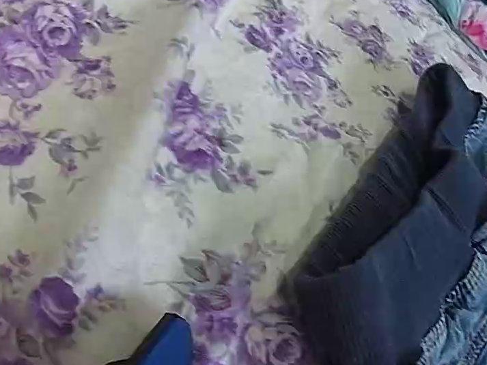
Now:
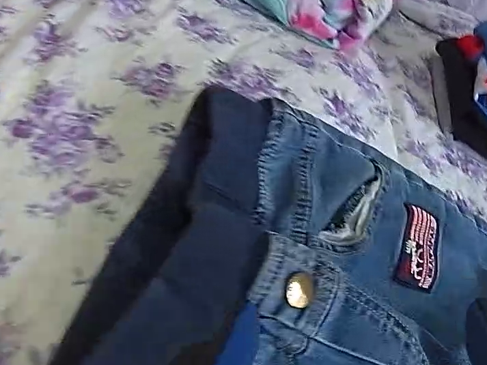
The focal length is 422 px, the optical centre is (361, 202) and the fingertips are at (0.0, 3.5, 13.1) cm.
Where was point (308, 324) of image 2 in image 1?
out of view
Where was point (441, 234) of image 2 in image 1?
out of view
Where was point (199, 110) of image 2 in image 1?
[432, 81]
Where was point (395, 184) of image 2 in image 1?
out of view
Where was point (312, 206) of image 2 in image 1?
out of view
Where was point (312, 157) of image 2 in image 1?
out of view
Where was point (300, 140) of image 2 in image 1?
out of view
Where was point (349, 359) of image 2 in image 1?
out of view
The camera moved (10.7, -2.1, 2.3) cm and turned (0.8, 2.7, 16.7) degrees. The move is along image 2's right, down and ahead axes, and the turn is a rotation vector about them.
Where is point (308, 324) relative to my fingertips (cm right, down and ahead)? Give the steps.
Match in image 1: out of view, so can't triangulate
Depth ≈ 19.3 cm
Right of the camera ≈ -2.5 cm
Down from the camera ≈ 5.8 cm
Offset = (right, down, depth) − fingertips = (-2.5, 5.8, 19.3) − (0.0, 3.5, 13.1) = (-2.5, 2.3, 6.2) cm
Between the fingers? no
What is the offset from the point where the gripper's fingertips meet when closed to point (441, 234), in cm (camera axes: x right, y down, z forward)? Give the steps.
Match in image 1: out of view, so can't triangulate
Depth ≈ 32.0 cm
Right of the camera = (x − centre x) × depth / focal length = (441 − 361) × 32.0 / 422 = 6.1 cm
Down from the camera = (y − centre y) × depth / focal length = (234 − 202) × 32.0 / 422 = 2.4 cm
Offset = (right, down, depth) − fingertips = (6.1, 2.4, 32.0) − (0.0, 3.5, 13.1) = (6.1, -1.1, 18.9) cm
Between the fingers? no
